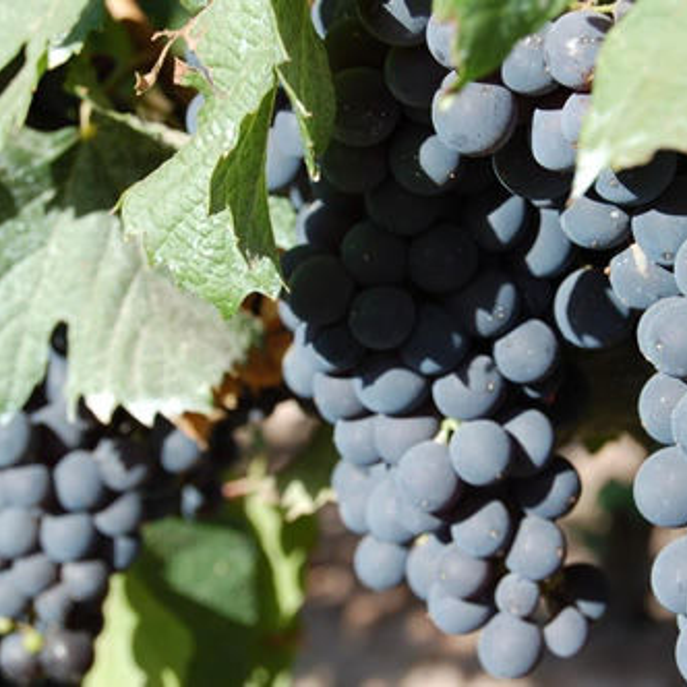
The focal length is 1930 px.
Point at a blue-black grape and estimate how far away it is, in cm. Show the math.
Pixel: (474, 116)
Endpoints: (433, 106), (516, 125)
Size in pixels = √((516 - 433)² + (125 - 106)²) = 85 px
Actual size ≈ 1.4 cm
Distance from the camera = focal length × actual size / size in pixels = 1930 × 1.4 / 85 = 31.8 cm
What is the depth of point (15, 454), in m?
0.423
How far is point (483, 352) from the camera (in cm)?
36.2
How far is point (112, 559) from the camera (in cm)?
44.8
